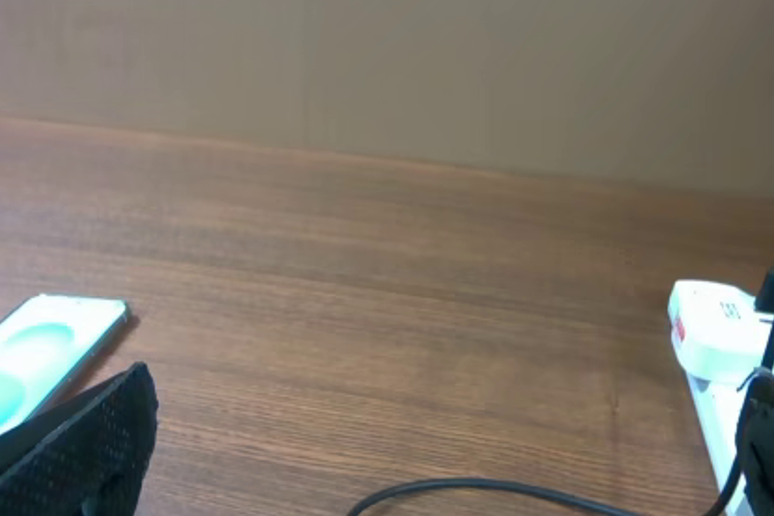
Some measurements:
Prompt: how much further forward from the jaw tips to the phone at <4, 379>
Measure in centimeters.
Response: Approximately 17.8 centimeters.

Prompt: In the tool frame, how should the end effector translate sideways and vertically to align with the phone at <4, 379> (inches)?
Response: Go 9.5 inches to the left and 6.3 inches down.

